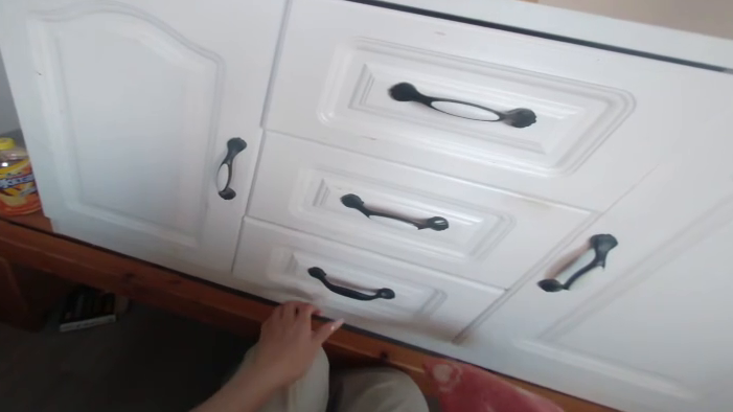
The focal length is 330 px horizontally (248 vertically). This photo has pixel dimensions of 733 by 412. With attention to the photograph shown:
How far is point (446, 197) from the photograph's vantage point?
0.42m

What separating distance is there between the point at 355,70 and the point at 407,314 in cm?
53.2

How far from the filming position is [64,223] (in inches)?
24.54

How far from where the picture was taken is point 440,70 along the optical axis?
28.6cm

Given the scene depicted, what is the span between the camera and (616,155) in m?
0.35

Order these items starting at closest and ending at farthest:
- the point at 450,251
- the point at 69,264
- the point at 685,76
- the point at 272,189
the point at 685,76, the point at 272,189, the point at 450,251, the point at 69,264

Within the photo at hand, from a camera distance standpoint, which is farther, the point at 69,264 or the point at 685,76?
the point at 69,264

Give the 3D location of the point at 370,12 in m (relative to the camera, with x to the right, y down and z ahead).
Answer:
(0.007, -0.227, 0.246)

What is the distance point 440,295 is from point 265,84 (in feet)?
1.59

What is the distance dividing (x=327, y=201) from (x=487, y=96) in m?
0.27

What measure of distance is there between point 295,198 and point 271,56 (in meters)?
0.26

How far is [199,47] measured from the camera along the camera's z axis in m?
0.30

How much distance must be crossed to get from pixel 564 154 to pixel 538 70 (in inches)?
4.66

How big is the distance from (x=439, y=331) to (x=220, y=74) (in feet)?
2.08

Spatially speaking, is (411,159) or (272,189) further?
(272,189)

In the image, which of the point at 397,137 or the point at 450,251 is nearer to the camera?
the point at 397,137

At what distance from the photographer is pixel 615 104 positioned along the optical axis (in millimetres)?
300

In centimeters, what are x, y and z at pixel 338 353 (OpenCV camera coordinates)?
(-5.9, 34.3, 71.9)

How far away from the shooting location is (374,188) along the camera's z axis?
0.43 m

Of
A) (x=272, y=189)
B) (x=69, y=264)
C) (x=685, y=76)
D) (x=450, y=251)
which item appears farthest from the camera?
(x=69, y=264)

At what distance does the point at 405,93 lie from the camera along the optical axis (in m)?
0.29

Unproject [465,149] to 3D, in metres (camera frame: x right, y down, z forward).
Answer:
(0.106, -0.079, 0.357)

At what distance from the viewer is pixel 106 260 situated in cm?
67.2
